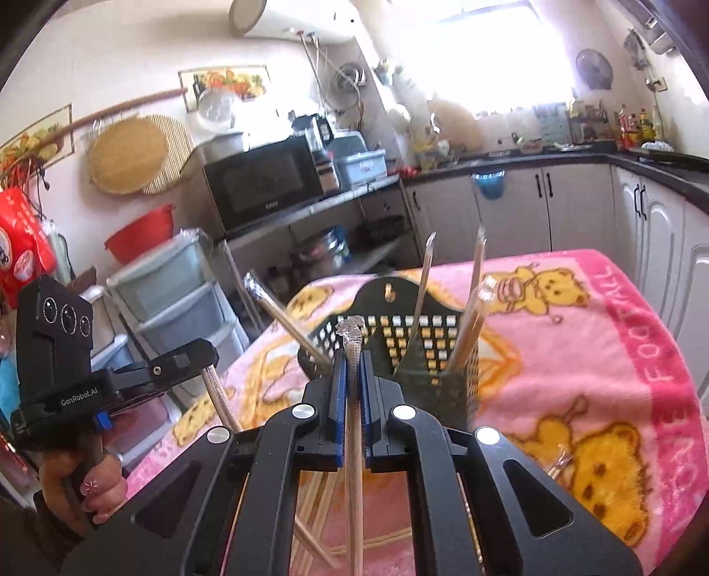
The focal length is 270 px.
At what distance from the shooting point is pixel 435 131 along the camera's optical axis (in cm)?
146.9

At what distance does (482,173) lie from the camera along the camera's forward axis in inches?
48.92

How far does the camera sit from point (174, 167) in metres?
0.92

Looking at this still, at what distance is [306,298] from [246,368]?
28.1 cm

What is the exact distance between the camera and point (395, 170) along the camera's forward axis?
161.3 cm

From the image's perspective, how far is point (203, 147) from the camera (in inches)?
29.43

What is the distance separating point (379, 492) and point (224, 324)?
0.82m

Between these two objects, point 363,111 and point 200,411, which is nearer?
point 200,411

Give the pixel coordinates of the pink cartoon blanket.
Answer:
[598,355]

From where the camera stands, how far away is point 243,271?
1235 mm

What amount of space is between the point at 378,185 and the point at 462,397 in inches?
52.54

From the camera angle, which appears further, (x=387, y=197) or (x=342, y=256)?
(x=387, y=197)

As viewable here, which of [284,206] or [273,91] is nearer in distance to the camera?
[284,206]

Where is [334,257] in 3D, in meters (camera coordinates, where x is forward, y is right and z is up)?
(1.162, -0.075, 0.146)

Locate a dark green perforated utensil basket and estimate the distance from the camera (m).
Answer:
(426,355), 0.284 m

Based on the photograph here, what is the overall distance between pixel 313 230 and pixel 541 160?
1331mm

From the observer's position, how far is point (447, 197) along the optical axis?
4.771ft

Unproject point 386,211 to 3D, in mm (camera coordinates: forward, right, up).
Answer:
(1739, 229, 530)

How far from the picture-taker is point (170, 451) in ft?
1.07
